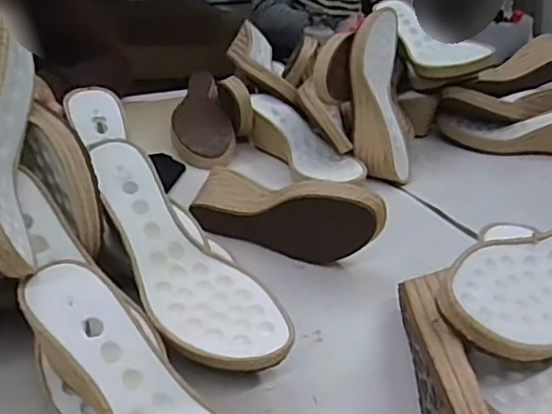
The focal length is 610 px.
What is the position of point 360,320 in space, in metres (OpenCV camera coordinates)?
(0.076, 0.102, 0.540)

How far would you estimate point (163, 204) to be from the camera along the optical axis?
1.696 feet

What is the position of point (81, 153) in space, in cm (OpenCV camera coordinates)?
(-15.1, -4.1, 49.3)

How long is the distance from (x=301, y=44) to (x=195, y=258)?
1.487 ft

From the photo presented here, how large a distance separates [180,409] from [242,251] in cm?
25.5

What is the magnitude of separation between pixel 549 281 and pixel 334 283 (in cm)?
21.2

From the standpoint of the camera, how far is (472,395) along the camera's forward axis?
0.342m

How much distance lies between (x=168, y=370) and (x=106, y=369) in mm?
39

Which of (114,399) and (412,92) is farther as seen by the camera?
(412,92)

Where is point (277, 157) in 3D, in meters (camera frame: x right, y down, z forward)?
(0.003, -0.068, 0.847)

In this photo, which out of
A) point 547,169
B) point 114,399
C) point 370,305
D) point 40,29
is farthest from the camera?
point 40,29

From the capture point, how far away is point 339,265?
2.055ft

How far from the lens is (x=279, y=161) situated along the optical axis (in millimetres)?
850

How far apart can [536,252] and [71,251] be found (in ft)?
1.158

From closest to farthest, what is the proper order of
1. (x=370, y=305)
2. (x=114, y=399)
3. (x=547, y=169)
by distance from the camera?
(x=114, y=399) < (x=370, y=305) < (x=547, y=169)

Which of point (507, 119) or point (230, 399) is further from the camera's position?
point (507, 119)

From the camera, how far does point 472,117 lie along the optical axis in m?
0.911

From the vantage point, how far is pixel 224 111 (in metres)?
0.885

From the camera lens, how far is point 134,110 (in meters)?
1.037

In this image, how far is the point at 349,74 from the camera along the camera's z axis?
801 mm

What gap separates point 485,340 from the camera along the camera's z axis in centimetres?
36.5

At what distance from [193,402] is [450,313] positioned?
0.176 meters

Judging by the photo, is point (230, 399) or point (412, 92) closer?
point (230, 399)
